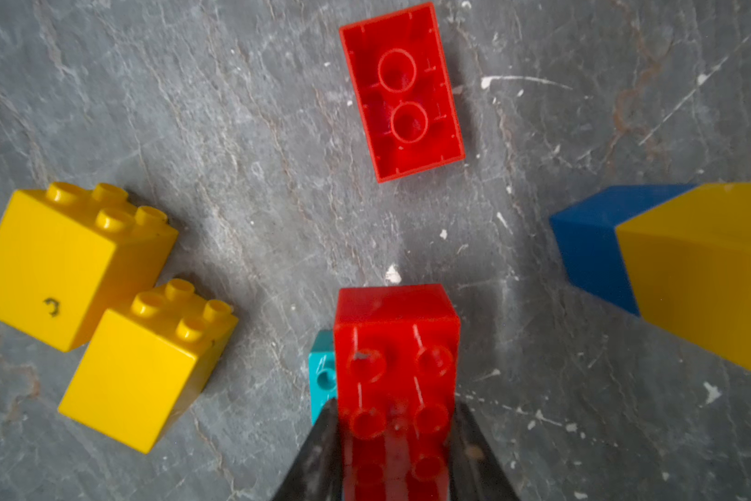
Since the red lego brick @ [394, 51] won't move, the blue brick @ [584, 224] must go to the left in the image to meet it.
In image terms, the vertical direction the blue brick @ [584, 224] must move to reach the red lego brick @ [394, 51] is up.
